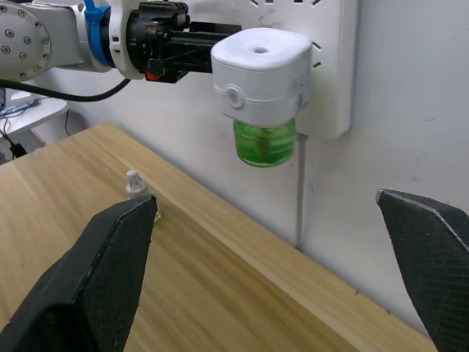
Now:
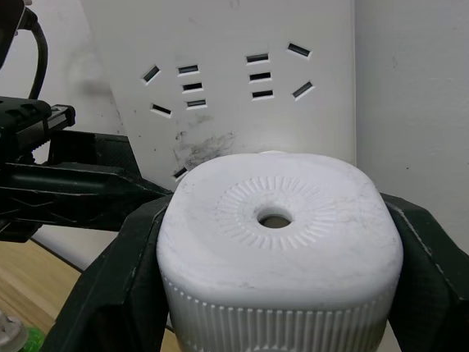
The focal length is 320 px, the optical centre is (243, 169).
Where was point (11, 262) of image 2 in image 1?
[131, 157]
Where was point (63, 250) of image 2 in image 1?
[167, 154]
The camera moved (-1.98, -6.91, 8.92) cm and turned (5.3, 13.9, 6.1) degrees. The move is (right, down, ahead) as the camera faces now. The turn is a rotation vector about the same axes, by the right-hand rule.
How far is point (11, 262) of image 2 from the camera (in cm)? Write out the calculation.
In image 1: (131, 157)
Lens distortion: too large to triangulate
Depth by eye ≈ 43.4 cm
